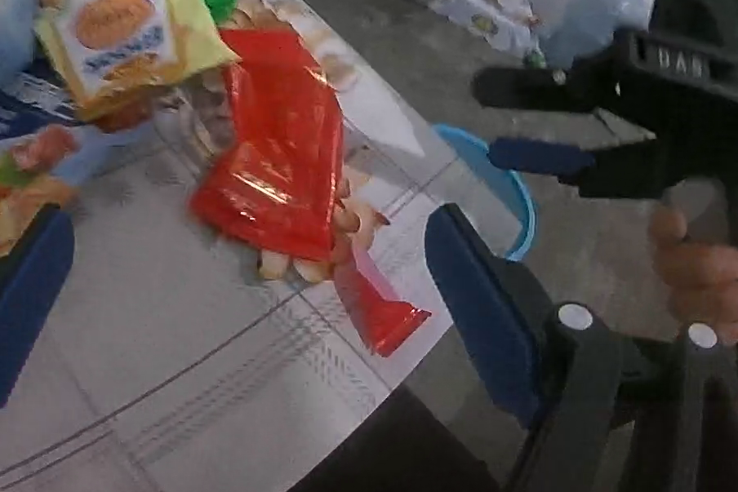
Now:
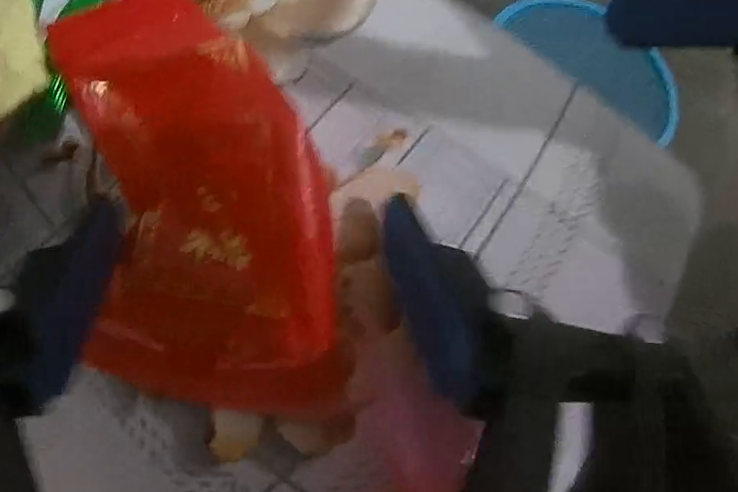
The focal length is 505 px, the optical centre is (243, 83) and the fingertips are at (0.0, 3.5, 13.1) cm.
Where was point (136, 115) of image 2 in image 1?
[255, 91]
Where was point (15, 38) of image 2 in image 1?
[208, 28]
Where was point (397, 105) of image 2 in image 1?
[365, 134]
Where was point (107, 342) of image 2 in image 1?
[208, 203]
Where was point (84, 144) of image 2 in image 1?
[186, 103]
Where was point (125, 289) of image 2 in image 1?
[225, 177]
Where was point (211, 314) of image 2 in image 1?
[271, 202]
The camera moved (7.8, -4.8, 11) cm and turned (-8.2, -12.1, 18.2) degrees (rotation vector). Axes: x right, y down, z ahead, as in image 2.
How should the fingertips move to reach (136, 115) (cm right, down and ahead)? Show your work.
Same point in image 1: (255, 91)
Lens distortion: small
Without the rotation = (255, 91) rotated by (8.2, 12.1, -18.2) degrees = (353, -3)
Shift in x = 353 - 136 = 217 px
Pixels from centre = 353 - 243 = 110 px
Depth = (focal length * move right - pixels from centre * move ahead) / shift = (505 * 7.8 - 110 * 11) / 217 = (3939 - 1210) / 217 = 2729 / 217 = 12.6 cm
Right of the camera = (x - centre x) * depth / focal length = (136 - 243) * 12.6 / 505 = -2.7 cm
Down from the camera = (y - centre y) * depth / focal length = (115 - 83) * 12.6 / 505 = 0.8 cm
Offset = (right, down, depth) - fingertips = (-2.7, 0.8, 12.6) - (0.0, 3.5, 13.1) = (-2.7, -2.7, -0.5) cm
If I closed now, would that point be between the fingertips? no
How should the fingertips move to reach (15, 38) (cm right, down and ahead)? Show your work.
Same point in image 1: (208, 28)
Lens distortion: significant, but it mostly cancels in the depth
Without the rotation = (208, 28) rotated by (8.2, 12.1, -18.2) degrees = (286, -49)
Shift in x = 286 - 15 = 271 px
Pixels from centre = 286 - 243 = 43 px
Depth = (focal length * move right - pixels from centre * move ahead) / shift = (505 * 7.8 - 43 * 11) / 271 = (3939 - 473) / 271 = 3466 / 271 = 12.8 cm
Right of the camera ~ -6.2 cm
Down from the camera ~ -1.2 cm
Offset = (right, down, depth) - fingertips = (-6.2, -1.2, 12.8) - (0.0, 3.5, 13.1) = (-6.2, -4.7, -0.3) cm
If I closed now, would that point be between the fingertips? no
